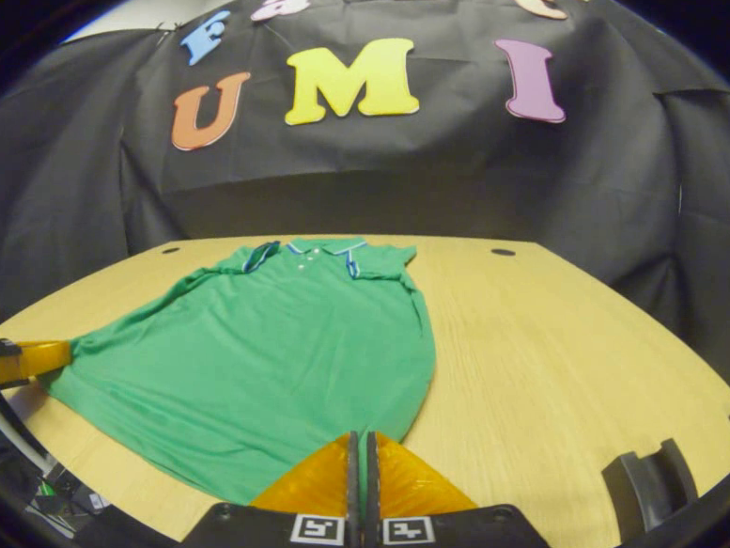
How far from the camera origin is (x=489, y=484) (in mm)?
125

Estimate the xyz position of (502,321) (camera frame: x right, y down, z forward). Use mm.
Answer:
(160, 60, 318)

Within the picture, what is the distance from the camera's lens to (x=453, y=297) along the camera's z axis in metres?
0.39

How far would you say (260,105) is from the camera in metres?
0.69

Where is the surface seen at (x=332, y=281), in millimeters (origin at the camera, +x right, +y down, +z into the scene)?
(-49, 12, 447)

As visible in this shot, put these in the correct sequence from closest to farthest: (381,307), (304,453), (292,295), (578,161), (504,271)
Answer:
(304,453) → (381,307) → (292,295) → (504,271) → (578,161)

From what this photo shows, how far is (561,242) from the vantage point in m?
0.65

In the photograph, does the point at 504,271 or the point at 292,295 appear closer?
the point at 292,295

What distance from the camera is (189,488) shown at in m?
0.12

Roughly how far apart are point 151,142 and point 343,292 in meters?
0.98

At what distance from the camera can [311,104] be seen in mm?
673

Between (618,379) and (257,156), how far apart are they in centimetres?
89.4

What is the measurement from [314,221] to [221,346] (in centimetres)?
55.5

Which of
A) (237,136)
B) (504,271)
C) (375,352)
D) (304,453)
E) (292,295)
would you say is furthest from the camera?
(237,136)

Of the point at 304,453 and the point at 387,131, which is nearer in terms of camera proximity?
the point at 304,453

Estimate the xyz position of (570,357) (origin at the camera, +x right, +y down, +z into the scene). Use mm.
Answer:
(208, 89, 239)

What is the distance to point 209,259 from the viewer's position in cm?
60.7

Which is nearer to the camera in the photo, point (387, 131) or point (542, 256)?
point (542, 256)

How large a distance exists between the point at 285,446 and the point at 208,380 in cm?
11.4

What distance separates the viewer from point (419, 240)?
27.52 inches

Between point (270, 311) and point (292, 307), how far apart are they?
0.097 ft

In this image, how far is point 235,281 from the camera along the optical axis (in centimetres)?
45.8

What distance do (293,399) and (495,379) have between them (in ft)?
0.56
